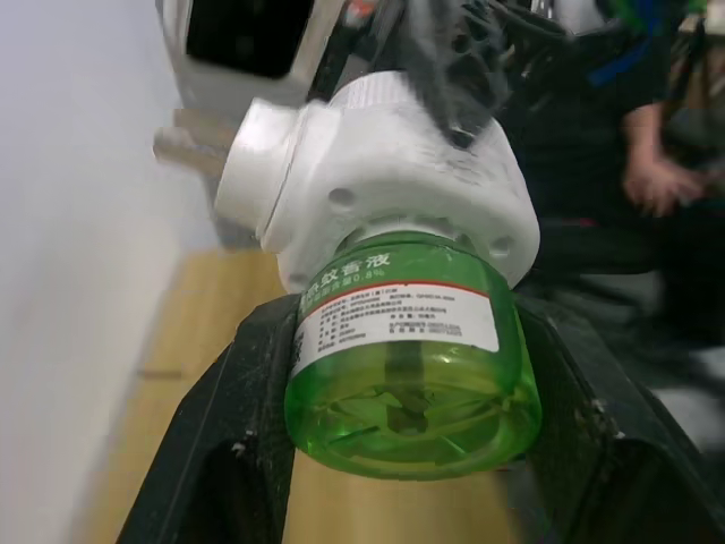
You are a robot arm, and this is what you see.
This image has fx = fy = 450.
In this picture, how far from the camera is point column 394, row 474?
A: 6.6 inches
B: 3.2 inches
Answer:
B
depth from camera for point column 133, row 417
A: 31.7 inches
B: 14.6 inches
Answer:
B
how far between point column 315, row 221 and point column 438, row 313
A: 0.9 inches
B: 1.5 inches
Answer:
B
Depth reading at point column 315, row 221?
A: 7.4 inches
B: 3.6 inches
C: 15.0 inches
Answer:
B
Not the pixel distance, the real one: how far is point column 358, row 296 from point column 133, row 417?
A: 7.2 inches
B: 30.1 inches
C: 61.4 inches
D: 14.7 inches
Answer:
D
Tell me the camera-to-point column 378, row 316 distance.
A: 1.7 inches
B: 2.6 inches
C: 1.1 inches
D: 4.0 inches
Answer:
B
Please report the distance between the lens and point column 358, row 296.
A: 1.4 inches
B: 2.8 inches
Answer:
B
